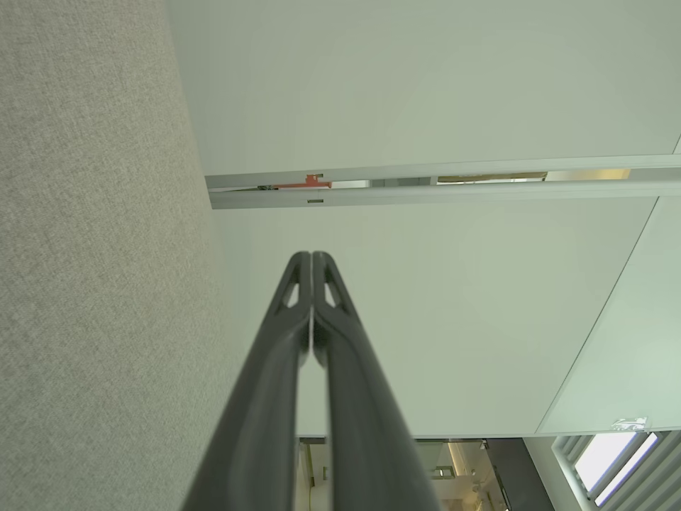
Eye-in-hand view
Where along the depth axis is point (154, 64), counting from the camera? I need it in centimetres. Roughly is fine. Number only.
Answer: 28
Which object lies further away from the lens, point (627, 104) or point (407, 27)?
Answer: point (627, 104)
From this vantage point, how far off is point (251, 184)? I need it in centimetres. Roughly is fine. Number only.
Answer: 73
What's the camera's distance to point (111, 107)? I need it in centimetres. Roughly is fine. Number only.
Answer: 21
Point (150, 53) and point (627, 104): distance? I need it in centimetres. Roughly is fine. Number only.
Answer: 83
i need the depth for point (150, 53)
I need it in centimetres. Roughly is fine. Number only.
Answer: 27
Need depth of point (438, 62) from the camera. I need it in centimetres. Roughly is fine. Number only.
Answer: 63
